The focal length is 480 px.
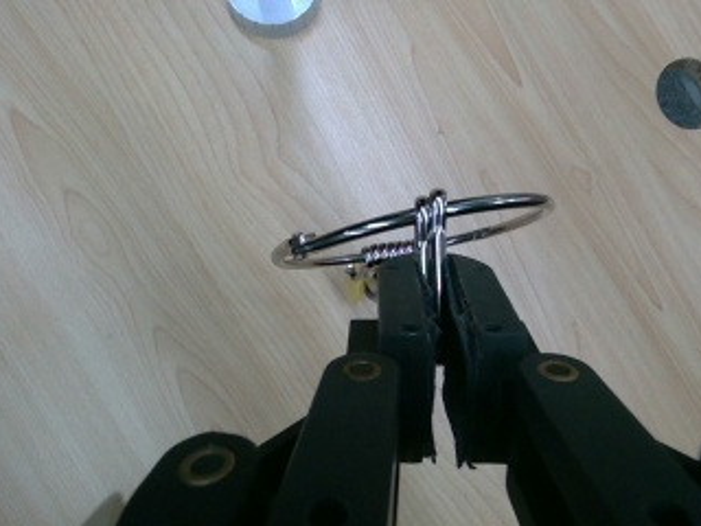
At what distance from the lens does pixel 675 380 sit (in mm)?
299

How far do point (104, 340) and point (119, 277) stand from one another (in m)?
0.038

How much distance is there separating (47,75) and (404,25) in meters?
0.218

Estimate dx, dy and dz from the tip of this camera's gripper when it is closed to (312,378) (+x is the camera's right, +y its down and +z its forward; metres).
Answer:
(-0.041, 0.064, 0.183)

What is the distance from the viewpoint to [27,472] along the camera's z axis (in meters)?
0.287

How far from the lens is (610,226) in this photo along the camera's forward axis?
0.301 metres

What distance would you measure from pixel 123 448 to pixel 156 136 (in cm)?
18.5

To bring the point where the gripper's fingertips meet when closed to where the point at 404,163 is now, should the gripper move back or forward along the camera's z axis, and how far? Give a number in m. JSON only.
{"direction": "forward", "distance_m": 0.188}

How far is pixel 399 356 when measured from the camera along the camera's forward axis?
0.078 m

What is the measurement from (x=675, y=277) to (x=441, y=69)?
209 millimetres

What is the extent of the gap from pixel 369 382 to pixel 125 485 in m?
0.280

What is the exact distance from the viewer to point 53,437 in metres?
0.287

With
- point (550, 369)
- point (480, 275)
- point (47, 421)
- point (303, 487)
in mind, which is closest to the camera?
point (303, 487)

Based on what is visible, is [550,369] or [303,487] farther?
[550,369]

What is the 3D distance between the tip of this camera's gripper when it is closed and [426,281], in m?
0.009

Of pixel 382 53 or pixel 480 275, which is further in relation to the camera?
pixel 382 53

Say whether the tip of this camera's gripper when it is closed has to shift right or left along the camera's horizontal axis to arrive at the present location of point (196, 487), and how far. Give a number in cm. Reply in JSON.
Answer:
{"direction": "left", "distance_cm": 3.5}

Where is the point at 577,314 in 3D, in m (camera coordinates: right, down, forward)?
(0.148, 0.034, 0.299)

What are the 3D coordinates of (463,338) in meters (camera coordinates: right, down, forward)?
(0.020, 0.013, 0.081)

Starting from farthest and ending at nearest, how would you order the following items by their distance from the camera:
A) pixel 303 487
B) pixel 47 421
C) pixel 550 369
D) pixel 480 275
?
pixel 47 421 > pixel 480 275 > pixel 550 369 > pixel 303 487

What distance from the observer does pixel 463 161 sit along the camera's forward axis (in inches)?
11.83

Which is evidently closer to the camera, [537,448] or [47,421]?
[537,448]

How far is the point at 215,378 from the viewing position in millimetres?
292

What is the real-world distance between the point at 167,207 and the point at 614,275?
286 millimetres

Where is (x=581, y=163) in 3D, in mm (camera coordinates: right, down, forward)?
(153, -66, 302)

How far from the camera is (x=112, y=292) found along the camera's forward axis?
29.1 cm

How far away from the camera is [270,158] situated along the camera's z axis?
0.976 feet
